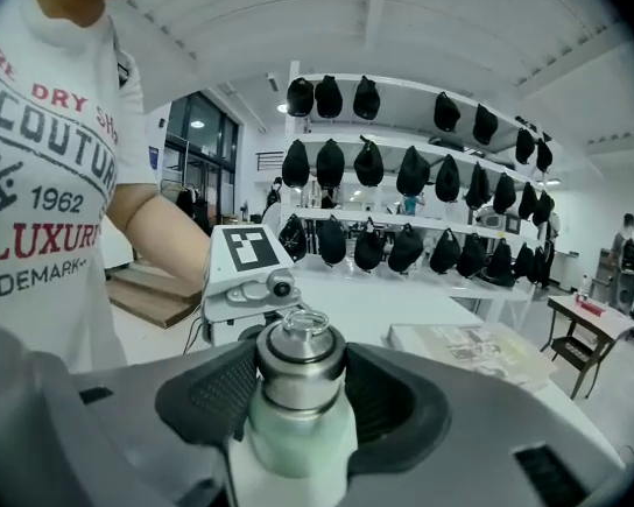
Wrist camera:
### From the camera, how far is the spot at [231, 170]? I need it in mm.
5383 mm from the camera.

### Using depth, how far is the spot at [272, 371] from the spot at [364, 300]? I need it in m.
About 0.419 m apart.

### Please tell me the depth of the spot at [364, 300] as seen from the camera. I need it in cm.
Looks like 47.7 cm.

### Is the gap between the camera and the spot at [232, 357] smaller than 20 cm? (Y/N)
Y

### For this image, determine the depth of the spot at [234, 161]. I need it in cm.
It's 543.5 cm away.

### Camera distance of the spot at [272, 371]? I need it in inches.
That's 3.7 in.

